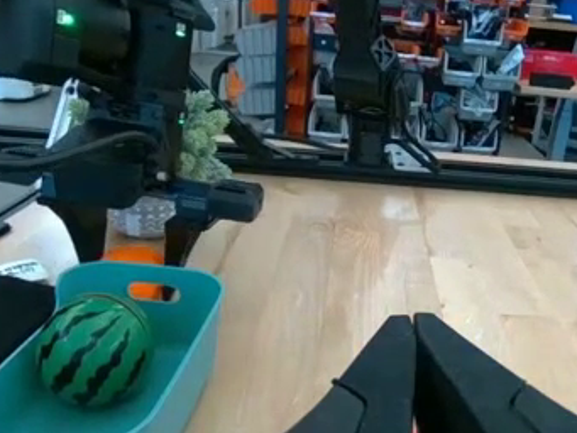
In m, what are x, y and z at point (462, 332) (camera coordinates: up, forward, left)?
(-0.086, 0.390, -0.129)

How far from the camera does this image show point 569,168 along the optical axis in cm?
72.9

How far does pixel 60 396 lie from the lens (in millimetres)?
304

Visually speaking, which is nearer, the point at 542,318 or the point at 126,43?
the point at 126,43

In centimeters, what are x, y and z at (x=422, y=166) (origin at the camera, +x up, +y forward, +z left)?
(6.5, 70.1, -17.5)

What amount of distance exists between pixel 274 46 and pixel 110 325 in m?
2.310

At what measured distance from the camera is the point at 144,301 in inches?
14.00

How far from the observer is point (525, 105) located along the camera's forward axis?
3339 millimetres

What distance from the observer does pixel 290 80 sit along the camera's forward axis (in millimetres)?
2468

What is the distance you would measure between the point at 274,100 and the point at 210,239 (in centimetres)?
206.8

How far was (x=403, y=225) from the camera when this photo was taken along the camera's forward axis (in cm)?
57.3

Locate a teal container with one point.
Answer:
(178, 357)

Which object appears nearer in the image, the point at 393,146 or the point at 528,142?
the point at 393,146

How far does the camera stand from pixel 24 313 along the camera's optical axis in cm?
38.7

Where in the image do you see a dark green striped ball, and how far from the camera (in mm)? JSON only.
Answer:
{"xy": [95, 350], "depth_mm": 292}

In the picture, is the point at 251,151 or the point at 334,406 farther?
the point at 251,151

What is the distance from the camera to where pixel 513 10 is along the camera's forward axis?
75.32 inches

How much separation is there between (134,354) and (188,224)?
0.111 metres

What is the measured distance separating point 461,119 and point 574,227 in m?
1.624
